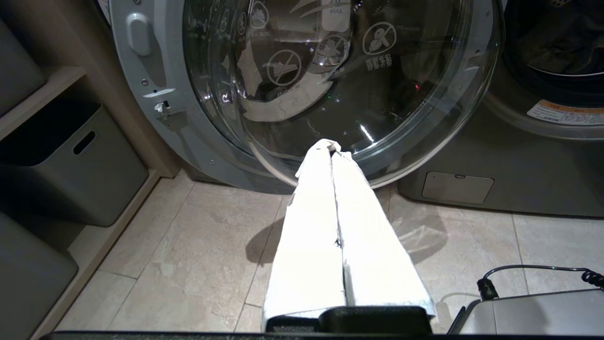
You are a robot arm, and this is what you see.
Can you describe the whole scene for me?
The camera looks down at a tiled floor in front of a front-loading laundry machine whose round, see-through door is swung open. The gripper's white-covered fingers reach towards the door, and a second machine stands to the right. On the left are shelves holding dark bins, and a black coiled cable lies near a grey object at the lower right.
What's the straight distance from the floor located at (189, 245) over to the spot at pixel (570, 136)? Give it in cm. No need to be exact. Format: JSON
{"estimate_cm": 98}
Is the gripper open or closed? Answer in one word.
Closed
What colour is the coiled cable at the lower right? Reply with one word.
Black
